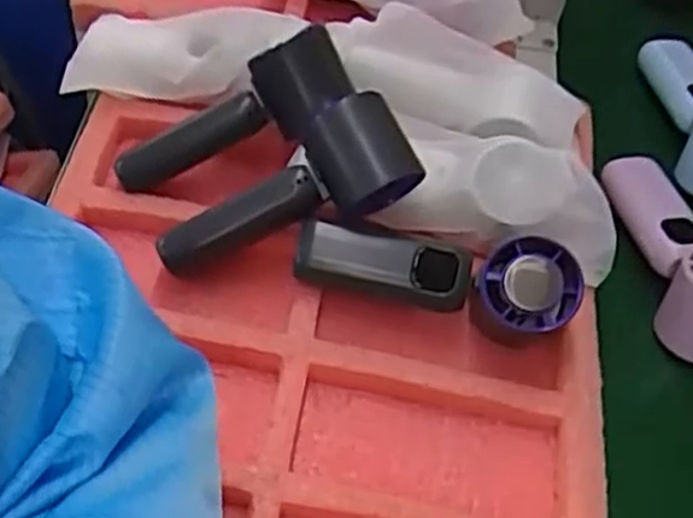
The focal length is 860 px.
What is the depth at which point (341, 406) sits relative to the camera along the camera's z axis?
471mm

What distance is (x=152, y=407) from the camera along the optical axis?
0.360m

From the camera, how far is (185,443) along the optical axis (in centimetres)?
35.3

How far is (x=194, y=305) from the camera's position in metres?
0.494

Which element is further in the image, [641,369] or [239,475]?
[641,369]

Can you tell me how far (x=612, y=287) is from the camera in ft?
1.877

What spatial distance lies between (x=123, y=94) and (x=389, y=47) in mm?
170

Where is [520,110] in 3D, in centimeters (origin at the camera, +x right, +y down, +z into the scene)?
(10.2, -8.7, 52.6)

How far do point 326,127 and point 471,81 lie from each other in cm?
11.7

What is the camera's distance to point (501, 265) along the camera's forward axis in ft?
1.521

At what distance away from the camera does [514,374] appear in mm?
474

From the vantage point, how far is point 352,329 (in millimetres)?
480

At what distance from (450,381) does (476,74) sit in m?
0.200

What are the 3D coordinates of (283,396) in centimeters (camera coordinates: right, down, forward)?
(-3.3, 7.2, 45.0)

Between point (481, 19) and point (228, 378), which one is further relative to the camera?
point (481, 19)

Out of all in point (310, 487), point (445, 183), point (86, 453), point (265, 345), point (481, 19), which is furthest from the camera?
point (481, 19)

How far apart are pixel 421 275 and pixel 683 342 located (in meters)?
0.160

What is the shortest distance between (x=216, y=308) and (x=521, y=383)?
0.174 metres

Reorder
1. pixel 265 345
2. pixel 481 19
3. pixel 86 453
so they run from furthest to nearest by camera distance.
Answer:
pixel 481 19
pixel 265 345
pixel 86 453

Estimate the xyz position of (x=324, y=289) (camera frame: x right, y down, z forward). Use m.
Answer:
(-0.012, 0.017, 0.486)

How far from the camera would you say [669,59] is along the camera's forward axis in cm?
61.8

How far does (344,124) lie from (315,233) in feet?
0.200

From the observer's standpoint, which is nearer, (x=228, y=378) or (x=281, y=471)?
(x=281, y=471)
